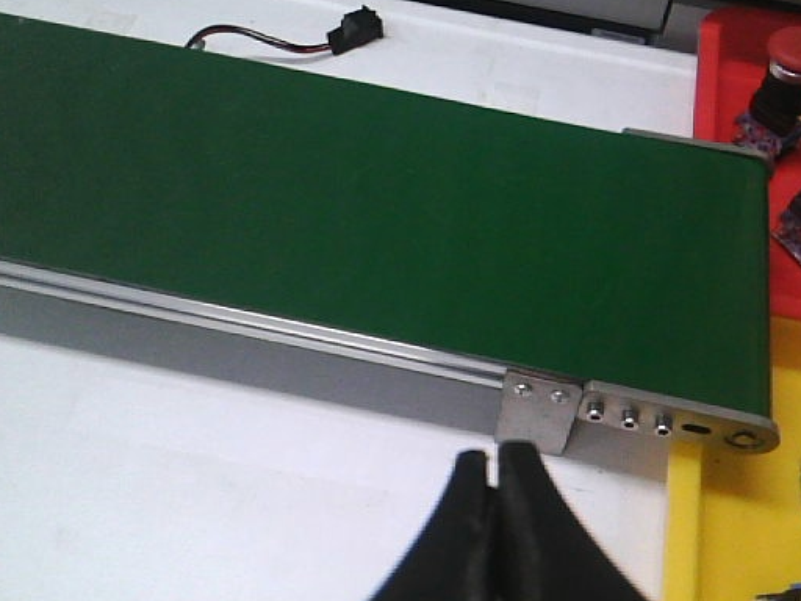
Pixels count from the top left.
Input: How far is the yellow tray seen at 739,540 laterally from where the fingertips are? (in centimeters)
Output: right 11.1
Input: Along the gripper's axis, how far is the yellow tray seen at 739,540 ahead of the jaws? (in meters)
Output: 0.188
